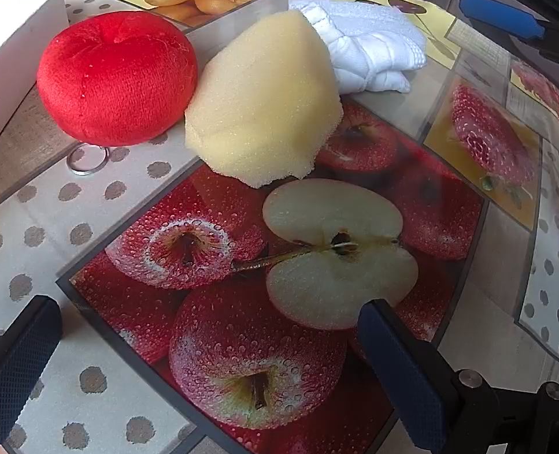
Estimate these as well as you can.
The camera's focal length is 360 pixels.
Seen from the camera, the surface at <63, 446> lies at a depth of 7.8 centimeters.
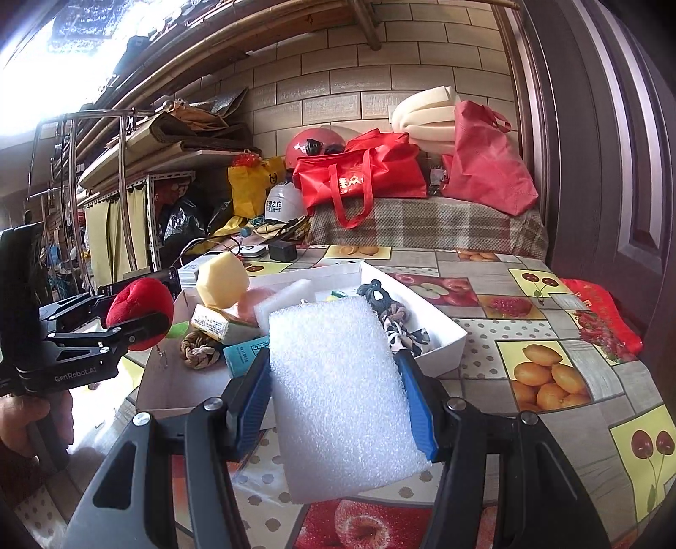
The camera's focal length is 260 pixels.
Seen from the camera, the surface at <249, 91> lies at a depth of 101.5 centimeters.
